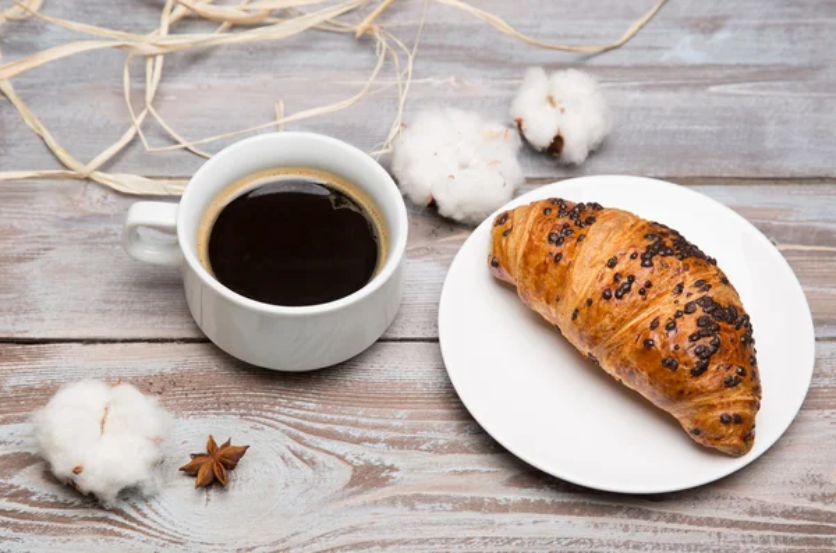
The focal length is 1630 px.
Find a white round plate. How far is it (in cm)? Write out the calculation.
Pixel: (587, 396)
Endpoints: (450, 379), (810, 321)
Size in pixels = √((810 − 450)² + (379 − 321)²) = 365 px
Physical size ≈ 15.0 cm
Depth = focal length × physical size ÷ size in pixels = 1630 × 15.0 ÷ 365 = 67.0 cm
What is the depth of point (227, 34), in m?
0.769
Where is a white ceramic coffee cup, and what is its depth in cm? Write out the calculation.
Pixel: (268, 319)
Endpoints: (140, 202), (393, 314)
Size in pixels = √((393 − 140)² + (314 − 202)²) = 277 px
Physical size ≈ 11.1 cm
Depth = focal length × physical size ÷ size in pixels = 1630 × 11.1 ÷ 277 = 65.3 cm
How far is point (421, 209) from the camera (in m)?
0.732
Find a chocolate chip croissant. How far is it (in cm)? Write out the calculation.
Pixel: (638, 311)
Endpoints: (510, 211), (755, 408)
Size in pixels = √((755 − 510)² + (408 − 211)²) = 314 px
Physical size ≈ 12.5 cm
Depth = focal length × physical size ÷ size in pixels = 1630 × 12.5 ÷ 314 = 64.9 cm
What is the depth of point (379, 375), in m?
0.686
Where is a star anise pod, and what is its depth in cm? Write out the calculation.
Pixel: (213, 463)
Endpoints: (190, 475), (248, 446)
Size in pixels = √((248 − 190)² + (475 − 446)²) = 65 px
Physical size ≈ 2.6 cm
Depth = focal length × physical size ÷ size in pixels = 1630 × 2.6 ÷ 65 = 65.2 cm
